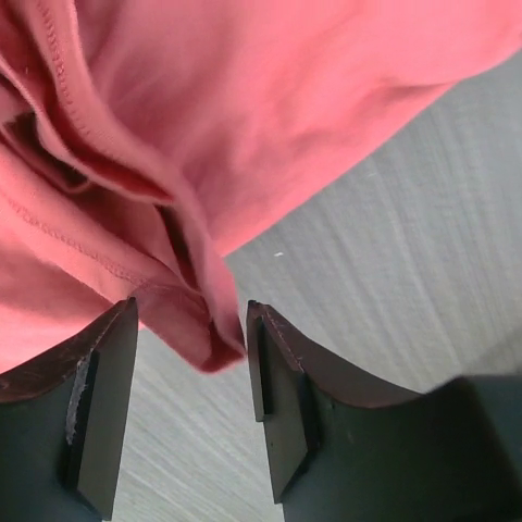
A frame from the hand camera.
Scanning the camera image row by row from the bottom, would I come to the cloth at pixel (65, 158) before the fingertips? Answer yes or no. No.
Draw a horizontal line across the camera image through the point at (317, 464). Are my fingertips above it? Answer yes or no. Yes.
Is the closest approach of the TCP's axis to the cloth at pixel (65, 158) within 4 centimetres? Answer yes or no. no
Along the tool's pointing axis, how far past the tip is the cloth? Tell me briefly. Still 1.7 centimetres.
